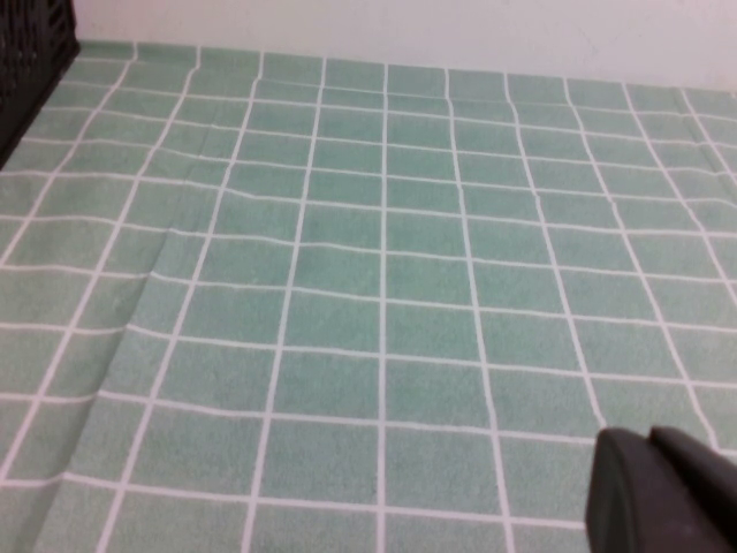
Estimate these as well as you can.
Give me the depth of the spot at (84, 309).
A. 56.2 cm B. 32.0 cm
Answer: B.
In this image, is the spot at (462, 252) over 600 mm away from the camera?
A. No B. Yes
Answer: A.
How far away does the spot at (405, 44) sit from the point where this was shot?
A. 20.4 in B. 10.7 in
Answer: A.
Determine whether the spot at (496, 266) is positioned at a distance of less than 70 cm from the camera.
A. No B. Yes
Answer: B.
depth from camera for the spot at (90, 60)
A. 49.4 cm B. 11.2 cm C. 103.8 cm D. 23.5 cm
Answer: A.
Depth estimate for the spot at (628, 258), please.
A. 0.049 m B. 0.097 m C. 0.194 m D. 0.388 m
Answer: D.
